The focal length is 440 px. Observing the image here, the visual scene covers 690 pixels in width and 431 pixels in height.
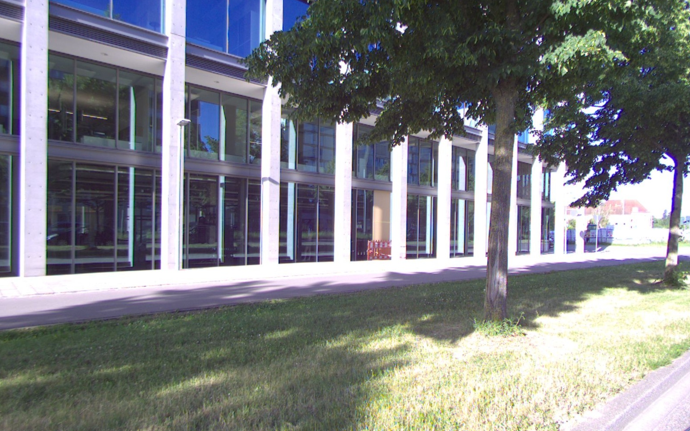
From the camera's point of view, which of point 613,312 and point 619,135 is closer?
point 613,312

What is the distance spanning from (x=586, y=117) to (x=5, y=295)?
16.2 metres

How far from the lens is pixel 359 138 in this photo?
8.91 m

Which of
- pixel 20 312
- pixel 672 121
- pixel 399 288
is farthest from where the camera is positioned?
pixel 672 121

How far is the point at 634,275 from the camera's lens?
15.2m

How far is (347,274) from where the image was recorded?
45.4 feet

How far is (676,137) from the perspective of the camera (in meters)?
13.1

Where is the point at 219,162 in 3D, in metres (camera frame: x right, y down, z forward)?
(-4.85, -1.95, 16.84)

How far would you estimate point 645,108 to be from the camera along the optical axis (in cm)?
1177

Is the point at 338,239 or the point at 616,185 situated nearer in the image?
the point at 616,185

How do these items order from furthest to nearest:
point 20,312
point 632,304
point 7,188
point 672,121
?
point 672,121, point 7,188, point 632,304, point 20,312

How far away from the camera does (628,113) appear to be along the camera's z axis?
11656mm

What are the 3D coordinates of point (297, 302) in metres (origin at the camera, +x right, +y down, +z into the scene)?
(-1.01, 1.75, 9.13)

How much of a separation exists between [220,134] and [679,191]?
54.5ft

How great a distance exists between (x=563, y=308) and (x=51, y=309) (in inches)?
363

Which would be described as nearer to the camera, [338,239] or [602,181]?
[602,181]

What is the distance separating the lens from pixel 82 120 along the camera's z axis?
901 inches

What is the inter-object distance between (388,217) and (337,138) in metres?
6.23

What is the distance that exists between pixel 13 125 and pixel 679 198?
20.7m

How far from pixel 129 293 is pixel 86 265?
597 cm

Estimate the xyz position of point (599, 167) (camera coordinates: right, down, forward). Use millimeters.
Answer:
(7859, -1431, 13945)

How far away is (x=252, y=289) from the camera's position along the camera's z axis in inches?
401

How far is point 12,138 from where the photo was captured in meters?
12.4
